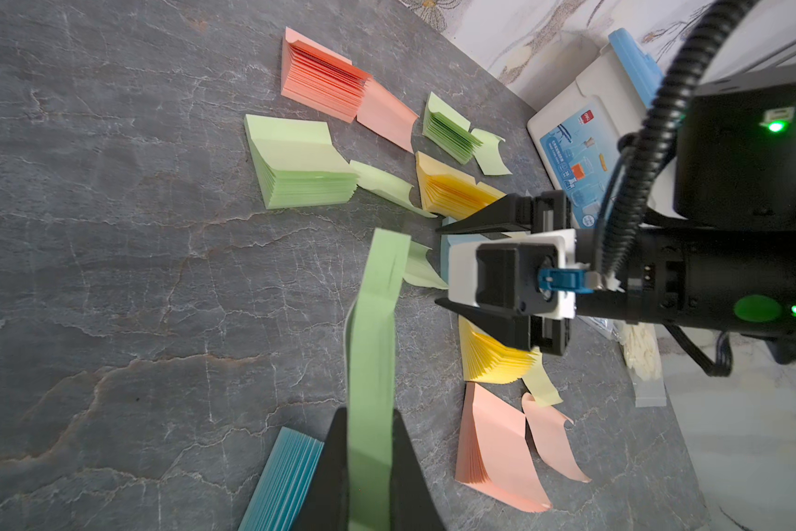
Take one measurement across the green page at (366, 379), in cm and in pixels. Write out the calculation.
True size: about 1.2 cm
Opposite edges: (347, 378), (394, 381)
Size in the image = sqrt((394 - 347)^2 + (381 - 378)^2) = 47 px
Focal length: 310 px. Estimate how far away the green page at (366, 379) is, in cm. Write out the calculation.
Depth = focal length * true size / size in the image = 310 * 1.2 / 47 = 7.9 cm
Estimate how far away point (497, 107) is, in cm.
56.6
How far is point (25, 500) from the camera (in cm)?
13.4
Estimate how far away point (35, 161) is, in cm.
17.4
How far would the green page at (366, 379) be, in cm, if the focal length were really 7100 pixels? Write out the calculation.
Depth = focal length * true size / size in the image = 7100 * 1.2 / 47 = 181.3 cm
